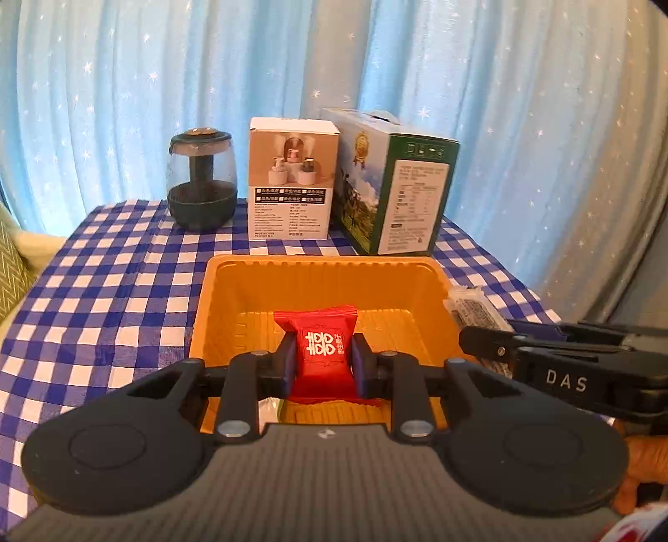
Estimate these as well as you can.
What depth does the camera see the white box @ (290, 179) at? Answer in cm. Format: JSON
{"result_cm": 46}
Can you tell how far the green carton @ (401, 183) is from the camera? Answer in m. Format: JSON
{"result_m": 0.41}
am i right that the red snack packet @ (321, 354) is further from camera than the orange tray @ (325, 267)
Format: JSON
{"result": false}
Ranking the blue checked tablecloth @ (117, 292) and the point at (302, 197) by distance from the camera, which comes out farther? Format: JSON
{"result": "point at (302, 197)"}
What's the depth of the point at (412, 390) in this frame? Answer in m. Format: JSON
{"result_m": 0.08}
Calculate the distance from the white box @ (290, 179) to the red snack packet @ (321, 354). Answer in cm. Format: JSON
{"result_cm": 37}
